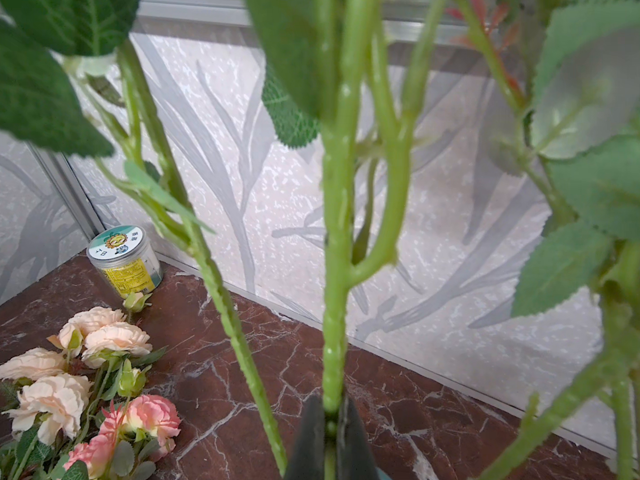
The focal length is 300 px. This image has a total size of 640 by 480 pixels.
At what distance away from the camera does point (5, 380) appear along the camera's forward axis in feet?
1.199

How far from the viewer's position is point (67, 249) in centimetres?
64.2

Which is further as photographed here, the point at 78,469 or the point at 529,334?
the point at 529,334

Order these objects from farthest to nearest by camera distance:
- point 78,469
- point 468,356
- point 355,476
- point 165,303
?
1. point 165,303
2. point 468,356
3. point 78,469
4. point 355,476

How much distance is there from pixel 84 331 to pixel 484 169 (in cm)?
50.9

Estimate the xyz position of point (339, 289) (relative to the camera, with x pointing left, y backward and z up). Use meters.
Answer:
(-0.005, -0.077, -0.012)

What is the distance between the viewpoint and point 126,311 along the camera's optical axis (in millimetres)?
494

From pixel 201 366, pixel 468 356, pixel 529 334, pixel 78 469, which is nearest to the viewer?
pixel 78 469

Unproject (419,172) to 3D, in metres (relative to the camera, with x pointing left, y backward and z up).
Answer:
(-0.097, -0.290, 0.061)

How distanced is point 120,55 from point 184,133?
352 mm

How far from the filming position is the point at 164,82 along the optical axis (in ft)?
1.203

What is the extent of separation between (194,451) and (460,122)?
0.429 metres

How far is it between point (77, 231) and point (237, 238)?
415mm

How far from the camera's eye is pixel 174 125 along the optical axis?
401 mm

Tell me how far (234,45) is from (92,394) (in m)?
0.415

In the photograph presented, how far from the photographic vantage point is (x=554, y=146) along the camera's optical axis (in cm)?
7.8

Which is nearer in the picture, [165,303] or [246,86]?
[246,86]

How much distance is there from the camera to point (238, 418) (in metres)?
0.382

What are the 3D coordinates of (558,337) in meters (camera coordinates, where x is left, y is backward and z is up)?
(-0.259, -0.321, -0.098)

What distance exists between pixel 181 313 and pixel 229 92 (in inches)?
13.04

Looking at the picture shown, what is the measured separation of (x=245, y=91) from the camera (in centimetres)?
32.5

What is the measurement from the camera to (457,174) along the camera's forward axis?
276 millimetres

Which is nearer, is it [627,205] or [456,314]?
[627,205]
